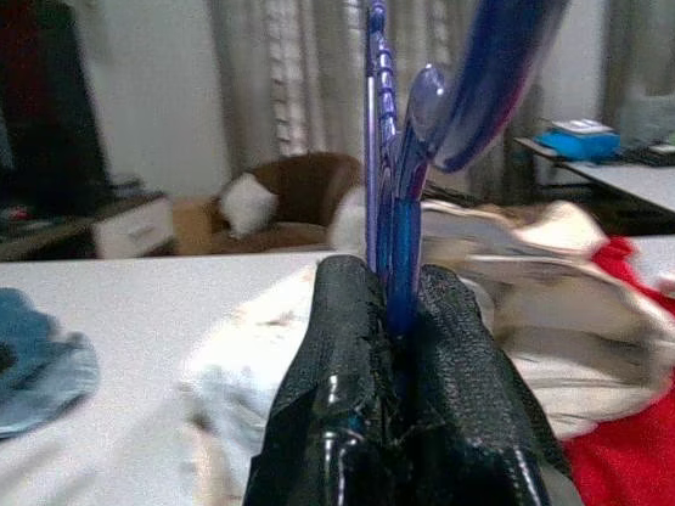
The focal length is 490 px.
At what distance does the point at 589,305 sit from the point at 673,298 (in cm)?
22.2

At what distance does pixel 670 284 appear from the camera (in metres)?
0.47

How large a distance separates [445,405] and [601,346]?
329 millimetres

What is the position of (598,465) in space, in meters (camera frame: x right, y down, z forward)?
(0.140, 0.114, 0.264)

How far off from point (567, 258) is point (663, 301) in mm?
250

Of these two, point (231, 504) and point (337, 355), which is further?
point (231, 504)

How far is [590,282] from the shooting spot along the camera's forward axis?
0.30 meters

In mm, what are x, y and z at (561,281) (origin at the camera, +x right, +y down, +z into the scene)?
(146, 19, 319)

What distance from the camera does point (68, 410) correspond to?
467 millimetres

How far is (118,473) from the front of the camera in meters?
0.38

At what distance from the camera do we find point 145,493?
0.35m

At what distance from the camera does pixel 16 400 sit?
1.506 feet

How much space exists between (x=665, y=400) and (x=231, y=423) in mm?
263

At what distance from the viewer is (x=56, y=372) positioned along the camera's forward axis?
509 millimetres

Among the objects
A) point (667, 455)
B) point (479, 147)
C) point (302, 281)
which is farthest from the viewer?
point (302, 281)

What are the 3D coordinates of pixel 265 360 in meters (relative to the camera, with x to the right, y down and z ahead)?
(-0.041, 0.061, 0.283)

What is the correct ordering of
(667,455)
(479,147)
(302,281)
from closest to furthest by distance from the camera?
(479,147)
(667,455)
(302,281)

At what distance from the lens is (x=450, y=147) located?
0.197ft

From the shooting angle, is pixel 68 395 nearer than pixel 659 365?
No

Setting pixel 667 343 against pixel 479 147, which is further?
pixel 667 343

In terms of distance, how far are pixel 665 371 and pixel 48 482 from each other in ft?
1.43

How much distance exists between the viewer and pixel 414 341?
0.07 m

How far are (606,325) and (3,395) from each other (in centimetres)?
51.2
